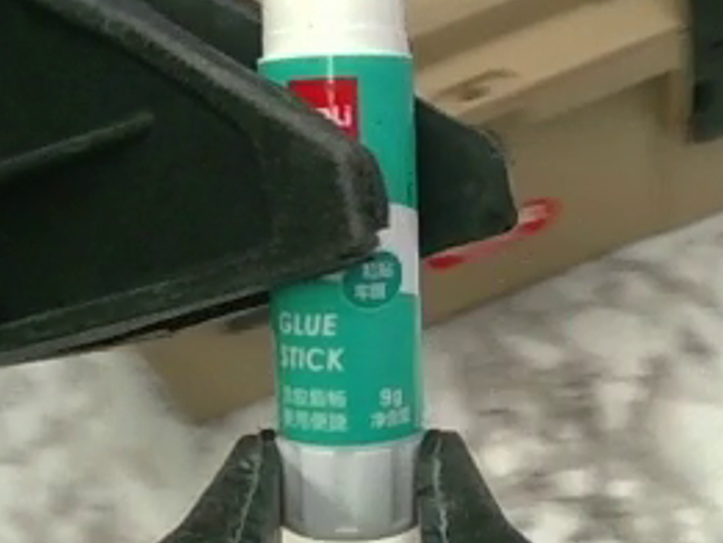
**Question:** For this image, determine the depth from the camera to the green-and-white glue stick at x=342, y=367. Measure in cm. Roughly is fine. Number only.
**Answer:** 13

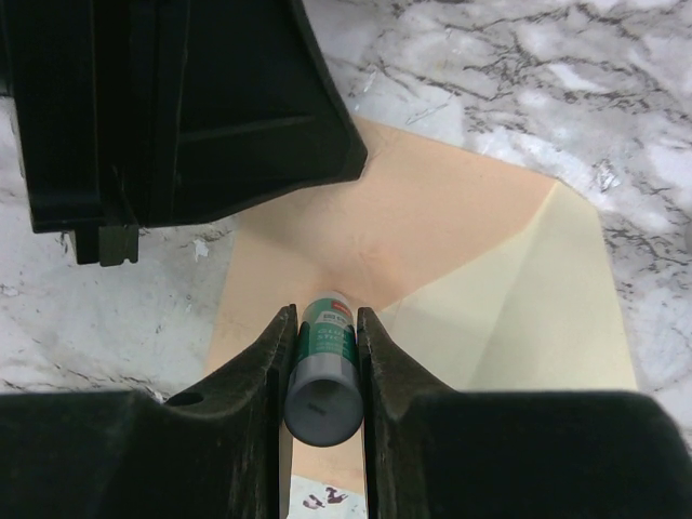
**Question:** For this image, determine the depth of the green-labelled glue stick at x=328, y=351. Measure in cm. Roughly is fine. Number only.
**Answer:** 11

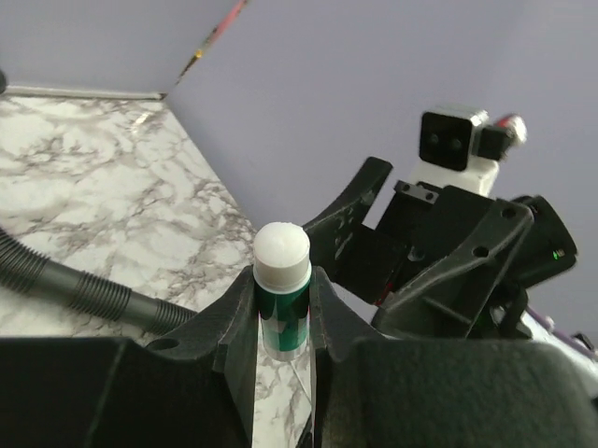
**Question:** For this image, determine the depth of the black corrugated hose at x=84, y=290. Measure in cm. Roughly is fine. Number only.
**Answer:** 42

